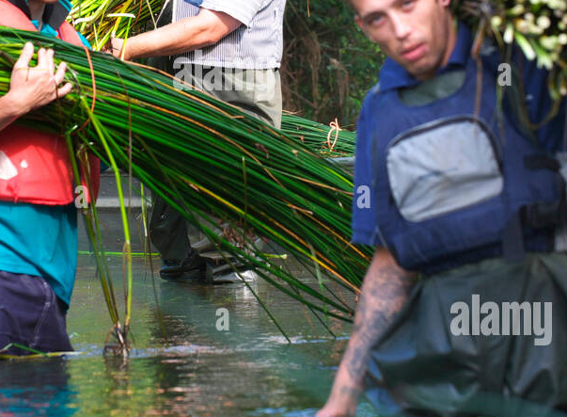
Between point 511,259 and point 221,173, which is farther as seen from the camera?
point 221,173

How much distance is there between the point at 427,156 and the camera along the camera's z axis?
10.1 feet

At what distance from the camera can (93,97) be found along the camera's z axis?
407 cm

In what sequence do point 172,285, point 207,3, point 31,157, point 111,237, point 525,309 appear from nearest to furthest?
point 525,309 < point 31,157 < point 207,3 < point 172,285 < point 111,237

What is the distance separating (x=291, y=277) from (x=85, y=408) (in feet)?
3.30

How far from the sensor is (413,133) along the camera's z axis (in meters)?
3.12

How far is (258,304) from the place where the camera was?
20.0 ft

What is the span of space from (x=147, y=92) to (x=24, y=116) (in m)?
0.39

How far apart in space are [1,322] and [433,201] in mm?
1697

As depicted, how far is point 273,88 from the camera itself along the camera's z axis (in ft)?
19.0

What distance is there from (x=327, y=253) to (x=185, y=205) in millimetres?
497

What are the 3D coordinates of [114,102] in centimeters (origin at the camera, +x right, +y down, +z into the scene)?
(-52, -33, 420)

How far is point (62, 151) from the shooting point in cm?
430

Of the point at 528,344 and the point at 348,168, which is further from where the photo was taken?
the point at 348,168

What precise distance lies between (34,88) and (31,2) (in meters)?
0.46

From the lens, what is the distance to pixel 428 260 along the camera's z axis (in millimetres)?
3162

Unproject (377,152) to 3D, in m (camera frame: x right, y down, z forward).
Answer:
(0.22, -0.13, 3.21)

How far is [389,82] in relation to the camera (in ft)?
10.4

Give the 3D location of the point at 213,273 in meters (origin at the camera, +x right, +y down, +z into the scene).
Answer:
(-0.34, 0.32, 6.76)

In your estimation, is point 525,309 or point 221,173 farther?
point 221,173

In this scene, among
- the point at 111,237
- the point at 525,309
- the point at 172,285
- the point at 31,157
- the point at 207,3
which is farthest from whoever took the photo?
the point at 111,237

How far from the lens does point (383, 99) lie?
3210 mm

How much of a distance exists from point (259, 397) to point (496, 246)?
3.51 ft
